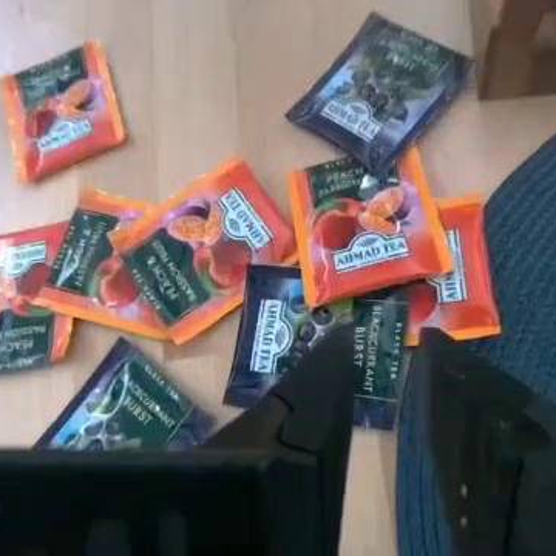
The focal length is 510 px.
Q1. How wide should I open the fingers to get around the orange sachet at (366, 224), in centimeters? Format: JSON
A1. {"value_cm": 6.3}

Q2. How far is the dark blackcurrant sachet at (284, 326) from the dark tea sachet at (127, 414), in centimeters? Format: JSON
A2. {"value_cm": 8.0}

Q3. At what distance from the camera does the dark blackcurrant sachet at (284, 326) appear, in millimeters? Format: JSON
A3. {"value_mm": 221}

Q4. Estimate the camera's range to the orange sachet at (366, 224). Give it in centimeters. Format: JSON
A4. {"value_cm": 22.6}

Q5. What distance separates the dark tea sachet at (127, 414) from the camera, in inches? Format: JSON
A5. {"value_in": 8.8}

